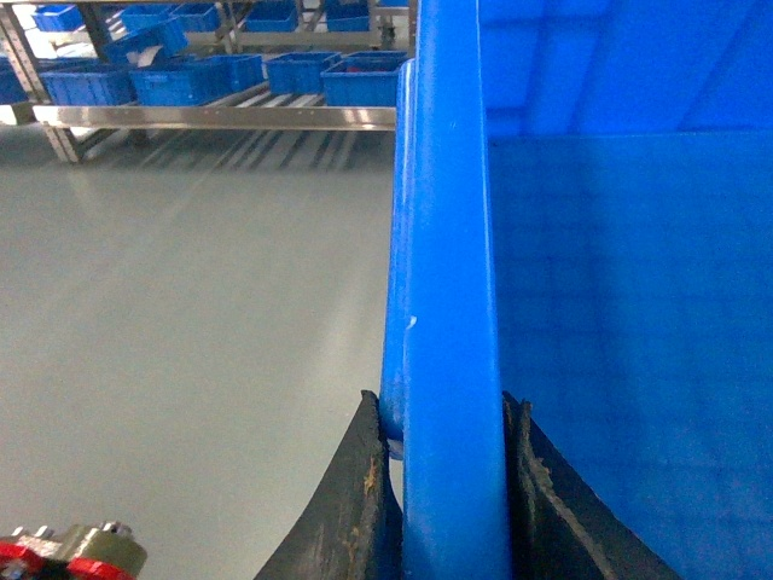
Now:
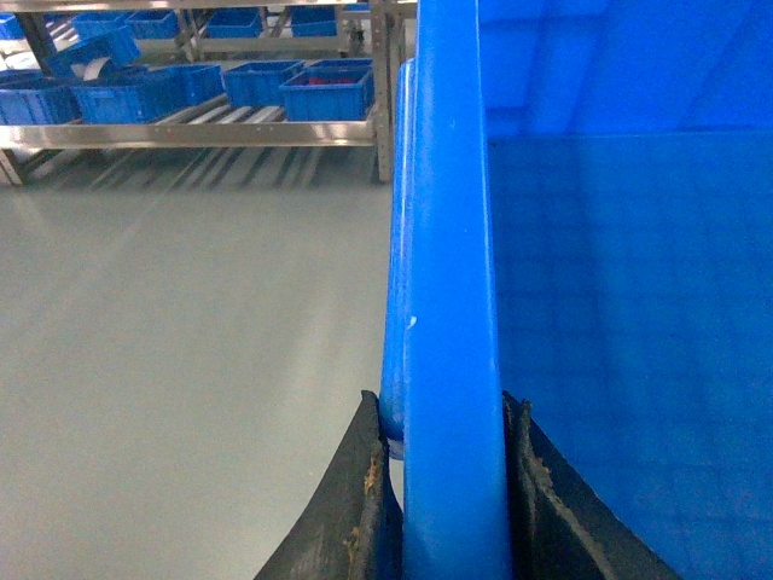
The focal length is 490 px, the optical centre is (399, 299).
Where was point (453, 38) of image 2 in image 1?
moved
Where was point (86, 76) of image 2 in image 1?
[140, 63]
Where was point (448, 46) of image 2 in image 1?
moved
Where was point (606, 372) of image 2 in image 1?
moved
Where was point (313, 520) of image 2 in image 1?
on the gripper
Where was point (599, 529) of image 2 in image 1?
on the gripper
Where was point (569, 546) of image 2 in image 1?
on the gripper
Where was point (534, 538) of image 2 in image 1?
on the gripper
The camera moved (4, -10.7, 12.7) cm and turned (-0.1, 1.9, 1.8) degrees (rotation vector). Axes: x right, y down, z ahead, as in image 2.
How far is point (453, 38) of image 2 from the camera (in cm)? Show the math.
In image 1: it moved, so can't triangulate
Depth ~ 11.7 cm
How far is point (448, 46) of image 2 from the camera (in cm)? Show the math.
In image 1: it moved, so can't triangulate
Depth ~ 11.6 cm
